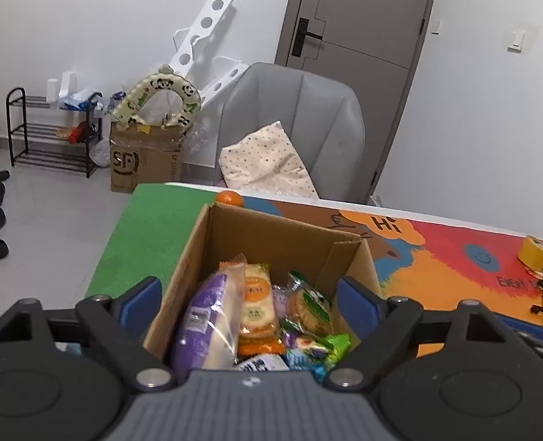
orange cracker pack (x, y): (256,301)
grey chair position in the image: (294,120)
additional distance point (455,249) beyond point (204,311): 32.1 centimeters
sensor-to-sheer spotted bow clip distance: not in this picture
